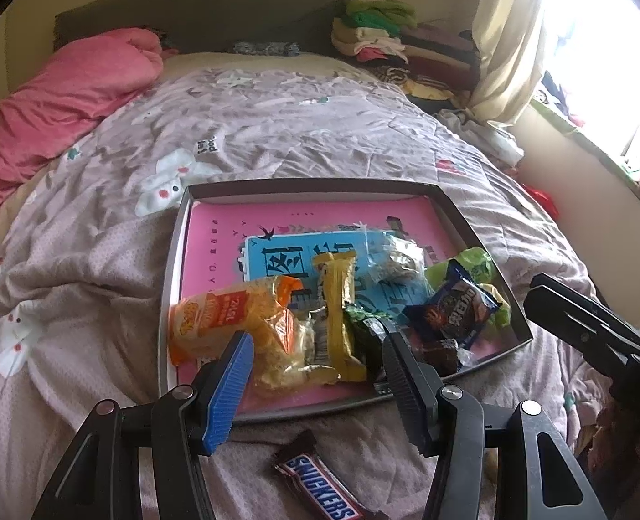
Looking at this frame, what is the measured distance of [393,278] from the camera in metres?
0.246

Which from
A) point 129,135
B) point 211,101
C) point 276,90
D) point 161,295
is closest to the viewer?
point 161,295

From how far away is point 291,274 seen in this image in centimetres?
24.6

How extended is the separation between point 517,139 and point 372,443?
1910 mm

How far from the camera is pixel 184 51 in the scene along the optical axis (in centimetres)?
127.0

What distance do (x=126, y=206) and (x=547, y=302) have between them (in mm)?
374

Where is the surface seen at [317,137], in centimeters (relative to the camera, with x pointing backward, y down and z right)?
(-45.5, -21.1, -0.4)

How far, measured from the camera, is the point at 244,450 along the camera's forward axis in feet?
0.466

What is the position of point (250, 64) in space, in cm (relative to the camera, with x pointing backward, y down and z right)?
(-104.5, -90.7, -31.8)

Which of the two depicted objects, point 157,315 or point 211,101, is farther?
point 211,101

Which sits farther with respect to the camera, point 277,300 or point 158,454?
point 277,300

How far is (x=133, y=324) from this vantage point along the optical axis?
18.1cm

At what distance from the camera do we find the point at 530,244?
312 millimetres

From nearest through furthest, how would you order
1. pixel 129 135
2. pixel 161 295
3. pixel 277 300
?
pixel 277 300
pixel 161 295
pixel 129 135

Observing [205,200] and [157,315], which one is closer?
[157,315]

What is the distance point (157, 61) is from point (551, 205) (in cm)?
194.9

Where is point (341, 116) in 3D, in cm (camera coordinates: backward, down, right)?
(-57.3, -32.2, 4.7)

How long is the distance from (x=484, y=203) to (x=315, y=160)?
27.4 cm

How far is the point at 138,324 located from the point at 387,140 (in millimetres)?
510

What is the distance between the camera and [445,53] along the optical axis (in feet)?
4.275

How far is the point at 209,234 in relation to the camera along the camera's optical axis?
0.844 feet

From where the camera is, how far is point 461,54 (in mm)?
1301

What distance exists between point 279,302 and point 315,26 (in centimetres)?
198.6
